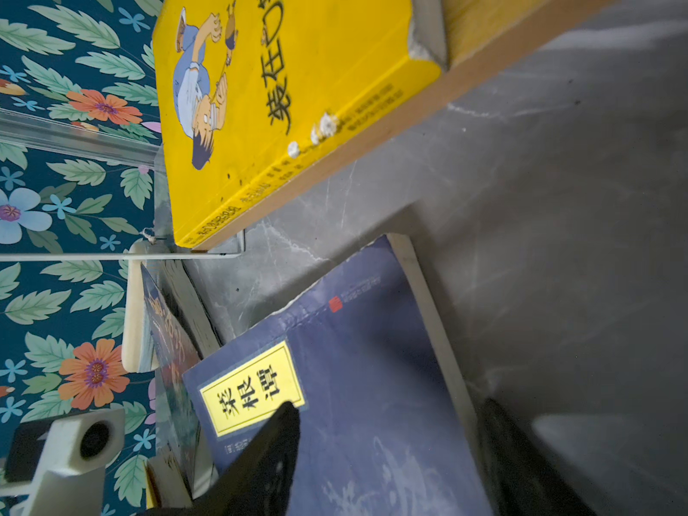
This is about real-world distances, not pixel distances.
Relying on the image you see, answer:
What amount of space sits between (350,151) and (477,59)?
0.153 feet

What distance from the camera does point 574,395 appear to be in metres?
0.073

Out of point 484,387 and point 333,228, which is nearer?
point 484,387

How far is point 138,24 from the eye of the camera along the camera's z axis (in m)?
0.377

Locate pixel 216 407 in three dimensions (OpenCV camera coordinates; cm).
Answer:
(-8.2, 9.2, 20.8)

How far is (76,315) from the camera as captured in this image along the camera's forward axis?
1.880 feet

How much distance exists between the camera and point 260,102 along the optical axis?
11.2 cm

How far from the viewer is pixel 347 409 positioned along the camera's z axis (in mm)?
125

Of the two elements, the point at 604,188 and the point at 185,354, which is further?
the point at 185,354

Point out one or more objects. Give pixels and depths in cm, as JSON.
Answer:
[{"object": "navy book", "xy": [357, 379], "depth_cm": 12.1}]

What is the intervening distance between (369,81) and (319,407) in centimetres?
12.7

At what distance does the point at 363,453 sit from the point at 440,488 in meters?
0.035

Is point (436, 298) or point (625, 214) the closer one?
point (625, 214)

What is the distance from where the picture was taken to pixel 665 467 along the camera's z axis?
0.059 metres

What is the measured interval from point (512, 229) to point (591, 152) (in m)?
0.028

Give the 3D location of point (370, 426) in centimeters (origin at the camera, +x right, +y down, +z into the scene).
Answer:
(1.2, 6.2, 11.6)

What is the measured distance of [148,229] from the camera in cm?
64.8

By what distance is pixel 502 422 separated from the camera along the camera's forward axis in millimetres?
79
